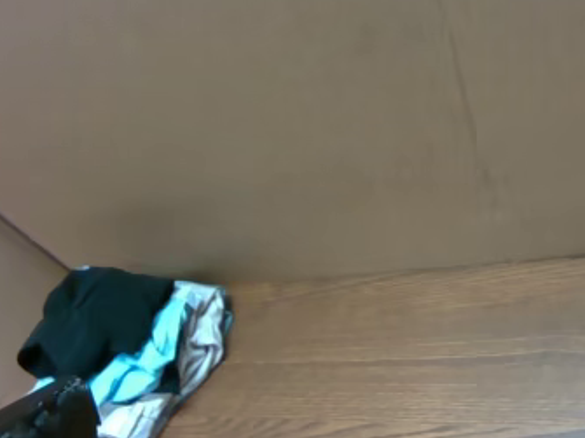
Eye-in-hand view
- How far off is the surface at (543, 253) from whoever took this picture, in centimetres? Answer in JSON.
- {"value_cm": 78.6}
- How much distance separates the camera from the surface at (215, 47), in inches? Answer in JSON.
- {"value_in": 25.8}
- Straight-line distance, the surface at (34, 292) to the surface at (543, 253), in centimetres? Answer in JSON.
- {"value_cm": 96.3}
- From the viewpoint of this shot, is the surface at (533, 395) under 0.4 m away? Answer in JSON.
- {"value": false}
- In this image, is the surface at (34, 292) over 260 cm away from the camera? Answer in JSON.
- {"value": false}
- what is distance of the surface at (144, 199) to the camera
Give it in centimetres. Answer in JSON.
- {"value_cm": 92.2}
